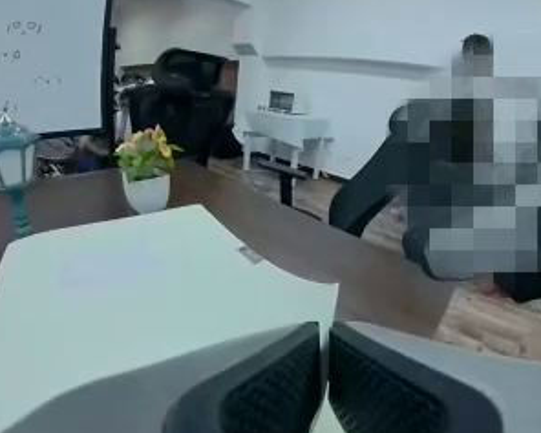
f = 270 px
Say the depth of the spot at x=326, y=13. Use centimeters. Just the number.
252.7

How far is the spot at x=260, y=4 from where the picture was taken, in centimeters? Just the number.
301.9

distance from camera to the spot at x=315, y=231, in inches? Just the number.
19.0

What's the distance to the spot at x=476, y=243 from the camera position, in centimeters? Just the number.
9.7

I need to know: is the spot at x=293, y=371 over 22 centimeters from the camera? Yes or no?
No

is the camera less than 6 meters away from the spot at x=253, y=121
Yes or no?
Yes

